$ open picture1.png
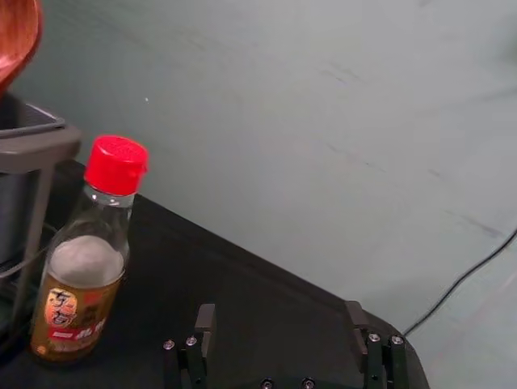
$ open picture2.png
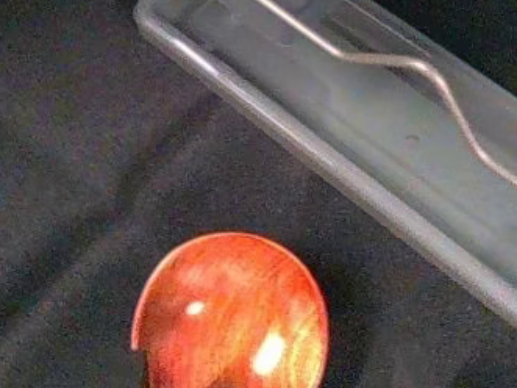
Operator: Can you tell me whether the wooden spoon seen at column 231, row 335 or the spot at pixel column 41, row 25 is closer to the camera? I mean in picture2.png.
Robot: The wooden spoon seen at column 231, row 335 is closer to the camera.
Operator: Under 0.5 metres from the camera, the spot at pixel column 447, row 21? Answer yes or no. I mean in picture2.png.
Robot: yes
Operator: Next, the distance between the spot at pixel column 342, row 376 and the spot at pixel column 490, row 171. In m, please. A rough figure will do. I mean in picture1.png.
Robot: Close to 0.53 metres.
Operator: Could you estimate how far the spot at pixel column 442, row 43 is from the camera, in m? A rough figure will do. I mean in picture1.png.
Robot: About 0.57 metres from the camera.
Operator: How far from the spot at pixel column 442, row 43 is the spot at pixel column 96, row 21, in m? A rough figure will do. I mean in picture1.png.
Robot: Straight line: 0.68 metres.
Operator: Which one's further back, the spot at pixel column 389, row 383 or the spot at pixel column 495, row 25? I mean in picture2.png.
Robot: The spot at pixel column 495, row 25, I'd say.
